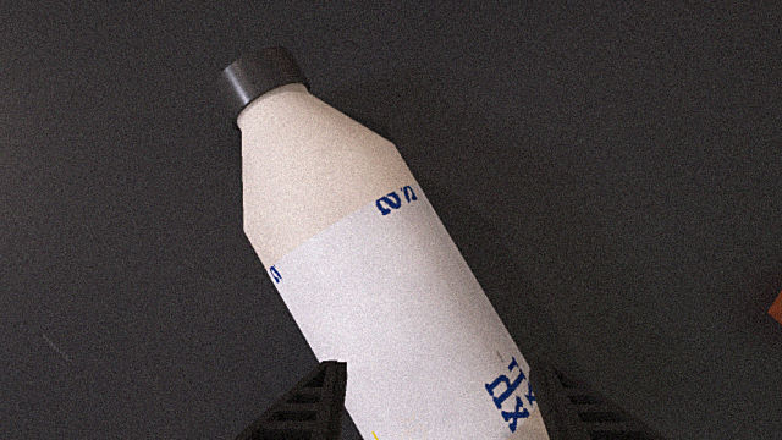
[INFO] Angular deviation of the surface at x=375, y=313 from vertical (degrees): 72 degrees
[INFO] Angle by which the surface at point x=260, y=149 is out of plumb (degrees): 45 degrees
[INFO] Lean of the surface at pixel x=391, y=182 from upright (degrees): 56 degrees
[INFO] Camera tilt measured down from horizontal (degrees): 77 degrees
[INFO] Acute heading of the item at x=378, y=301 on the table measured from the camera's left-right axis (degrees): 59 degrees
